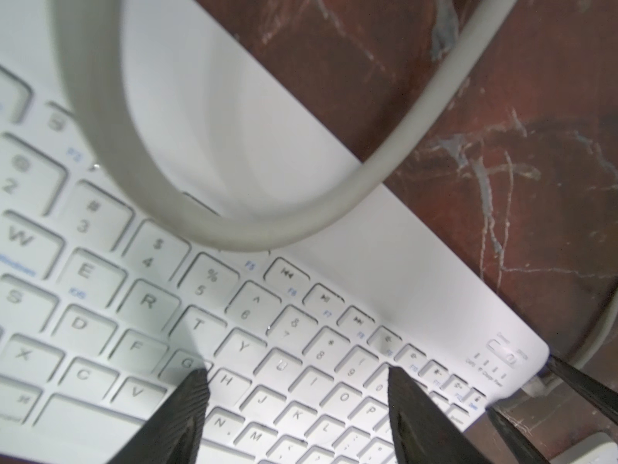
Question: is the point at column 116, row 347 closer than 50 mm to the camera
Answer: no

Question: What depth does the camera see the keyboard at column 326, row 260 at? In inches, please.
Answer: That's 3.5 in.

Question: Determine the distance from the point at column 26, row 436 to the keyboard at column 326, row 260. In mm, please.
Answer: They're about 119 mm apart.

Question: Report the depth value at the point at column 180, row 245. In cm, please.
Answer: It's 7.6 cm away.

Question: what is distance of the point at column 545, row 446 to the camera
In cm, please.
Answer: Somewhere near 17.3 cm.

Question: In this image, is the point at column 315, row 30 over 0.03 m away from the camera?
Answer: yes

